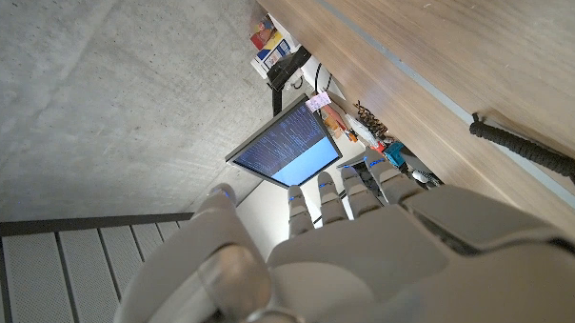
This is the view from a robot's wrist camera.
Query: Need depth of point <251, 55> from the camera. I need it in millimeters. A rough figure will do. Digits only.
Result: 1270
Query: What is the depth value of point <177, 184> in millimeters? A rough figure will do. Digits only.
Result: 1694
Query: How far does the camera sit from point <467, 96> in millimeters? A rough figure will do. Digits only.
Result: 231
